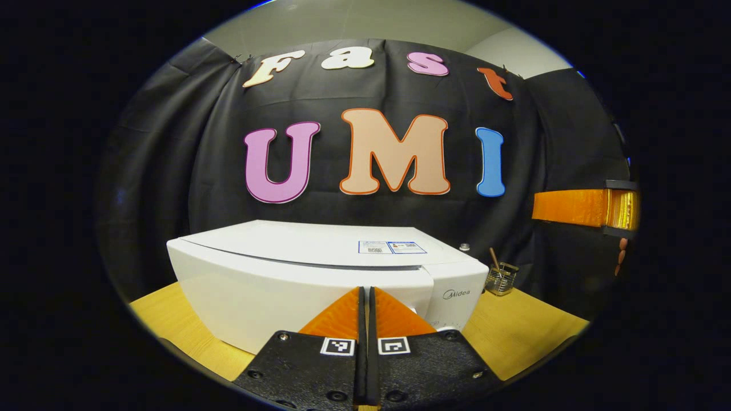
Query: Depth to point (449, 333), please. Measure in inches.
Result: Around 2.5 inches.
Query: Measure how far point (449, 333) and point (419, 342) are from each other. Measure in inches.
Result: Around 0.7 inches.
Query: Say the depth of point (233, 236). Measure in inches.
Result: Around 8.9 inches.
